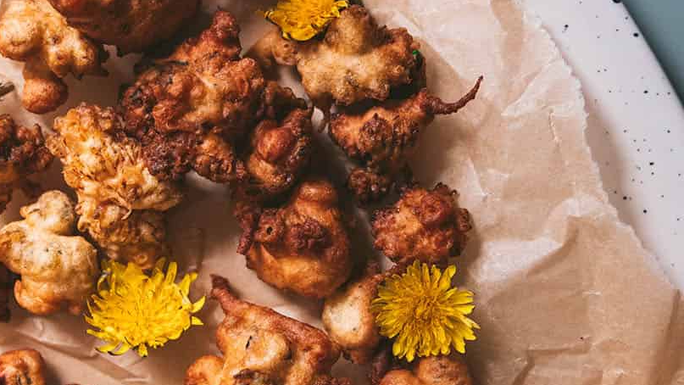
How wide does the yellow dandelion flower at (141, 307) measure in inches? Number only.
1.0
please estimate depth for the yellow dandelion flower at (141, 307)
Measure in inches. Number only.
16.0
